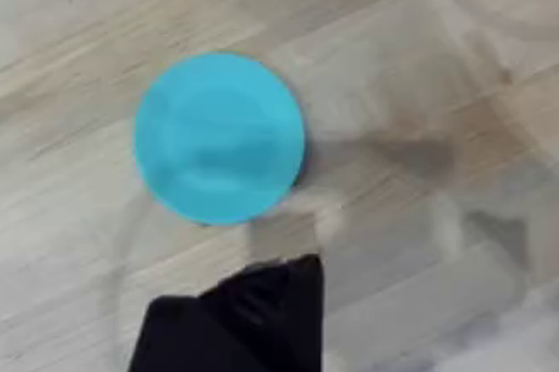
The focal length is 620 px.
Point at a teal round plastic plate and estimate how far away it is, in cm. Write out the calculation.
Pixel: (218, 127)
Opposite edges: (134, 138), (304, 138)
Size in the image = 304 − 134 = 170 px
Physical size ≈ 11.4 cm
Distance from the camera = focal length × physical size ÷ size in the image = 620 × 11.4 ÷ 170 = 41.6 cm
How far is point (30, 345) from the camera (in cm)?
42.6
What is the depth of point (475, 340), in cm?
43.7
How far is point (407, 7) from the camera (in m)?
0.431
